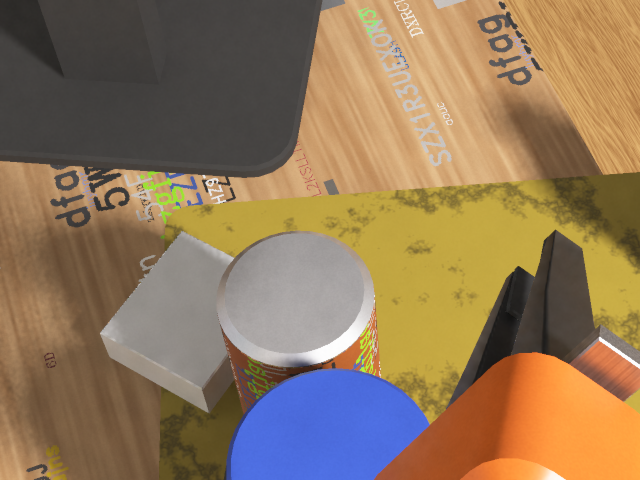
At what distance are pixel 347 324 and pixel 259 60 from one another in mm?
269

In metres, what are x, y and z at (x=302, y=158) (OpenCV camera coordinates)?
(-0.010, -0.045, 0.769)

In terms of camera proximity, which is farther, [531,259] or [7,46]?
[7,46]

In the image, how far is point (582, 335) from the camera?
0.379 metres

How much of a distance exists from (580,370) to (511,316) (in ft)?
0.273

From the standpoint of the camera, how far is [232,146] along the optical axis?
2.507 feet

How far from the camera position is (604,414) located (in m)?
0.331

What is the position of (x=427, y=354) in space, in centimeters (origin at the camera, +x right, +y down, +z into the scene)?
(5.3, 5.7, 69.7)

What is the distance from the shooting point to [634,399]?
2.215ft

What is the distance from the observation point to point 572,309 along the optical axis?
0.390m

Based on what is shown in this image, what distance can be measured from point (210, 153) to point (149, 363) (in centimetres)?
13.7

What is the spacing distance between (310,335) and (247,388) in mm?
50

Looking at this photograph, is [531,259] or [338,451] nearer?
[338,451]

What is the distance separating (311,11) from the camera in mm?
814

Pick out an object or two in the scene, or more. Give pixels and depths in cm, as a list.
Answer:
- box [176, 324]: 68.6 cm

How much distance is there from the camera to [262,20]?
2.667 ft

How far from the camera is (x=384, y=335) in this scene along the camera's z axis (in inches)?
27.72

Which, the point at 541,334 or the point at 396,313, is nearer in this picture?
the point at 541,334
